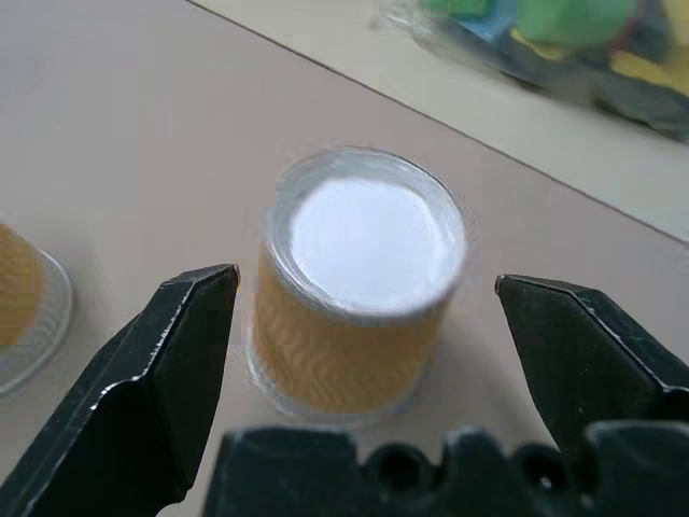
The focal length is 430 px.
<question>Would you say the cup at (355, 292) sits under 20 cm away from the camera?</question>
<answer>Yes.</answer>
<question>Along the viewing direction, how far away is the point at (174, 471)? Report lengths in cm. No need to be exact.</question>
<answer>7</answer>
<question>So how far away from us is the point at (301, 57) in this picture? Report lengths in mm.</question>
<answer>273</answer>
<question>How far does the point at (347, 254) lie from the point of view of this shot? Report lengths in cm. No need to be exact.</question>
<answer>10</answer>
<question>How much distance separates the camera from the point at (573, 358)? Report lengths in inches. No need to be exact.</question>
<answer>3</answer>
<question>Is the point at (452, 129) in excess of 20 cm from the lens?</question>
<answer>Yes.</answer>
